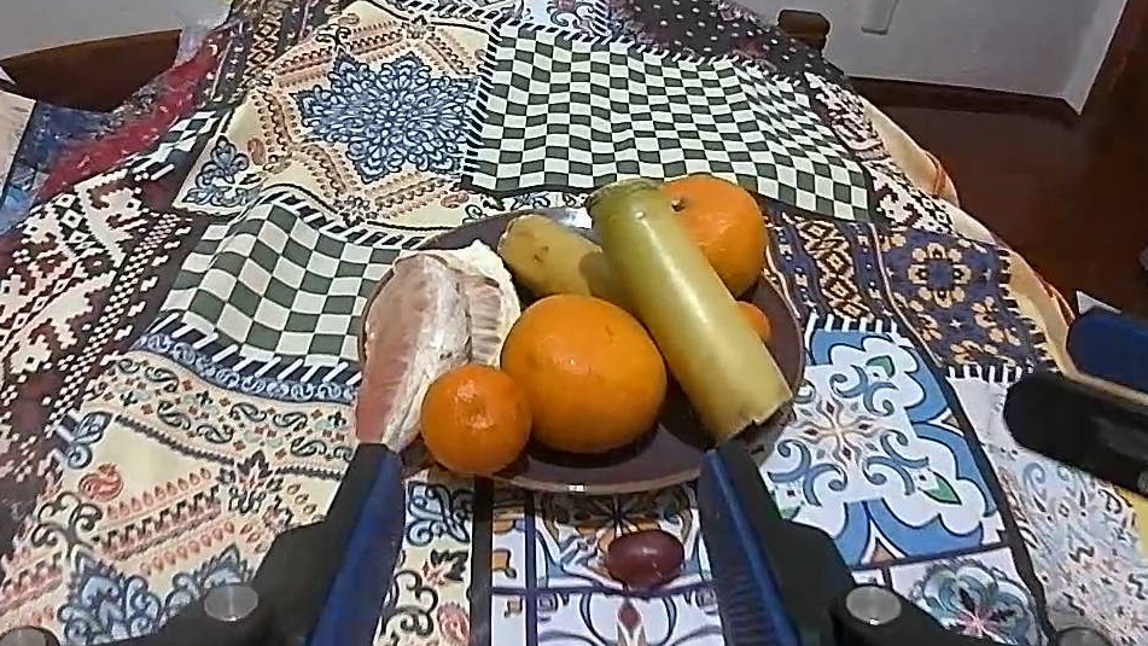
Which of the patchwork cloth located at (194, 342) and the small mandarin located at (475, 418) is at the greater distance from the camera? Answer: The patchwork cloth.
In this image, is the small mandarin located at (475, 418) narrower than 2 inches? (yes/no) Answer: Yes.
how far is it the large orange located at (583, 372) to the patchwork cloth located at (194, 342)
Answer in inches. Round it. Answer: ~6 inches.
